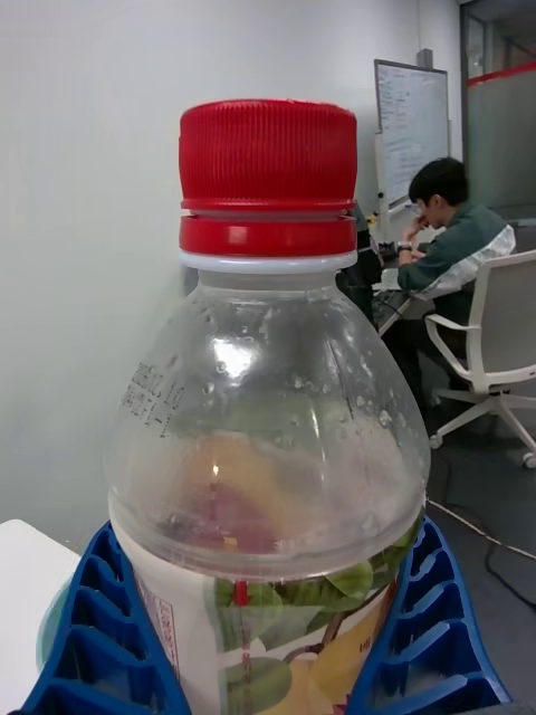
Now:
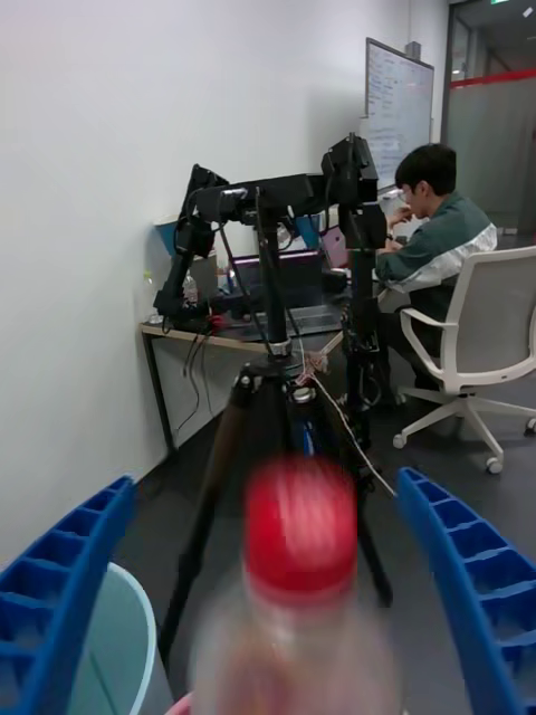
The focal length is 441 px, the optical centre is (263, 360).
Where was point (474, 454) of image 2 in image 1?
[510, 450]
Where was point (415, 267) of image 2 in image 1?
[435, 276]
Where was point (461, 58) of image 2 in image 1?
[477, 54]
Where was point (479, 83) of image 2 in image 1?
[498, 77]
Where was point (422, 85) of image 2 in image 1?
[436, 91]
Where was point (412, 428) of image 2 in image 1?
[447, 428]
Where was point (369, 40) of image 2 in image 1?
[377, 61]
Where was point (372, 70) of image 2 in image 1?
[382, 88]
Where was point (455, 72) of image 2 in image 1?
[471, 69]
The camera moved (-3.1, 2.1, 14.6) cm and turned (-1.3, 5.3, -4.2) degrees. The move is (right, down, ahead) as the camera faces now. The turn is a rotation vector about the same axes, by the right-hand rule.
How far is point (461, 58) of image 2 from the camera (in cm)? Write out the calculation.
Same point in image 1: (477, 54)
Lens distortion: too large to triangulate
Estimated depth ≈ 550.0 cm
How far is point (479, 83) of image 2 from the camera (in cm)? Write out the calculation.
Same point in image 1: (498, 77)
Lens distortion: too large to triangulate
Estimated depth ≈ 535.1 cm
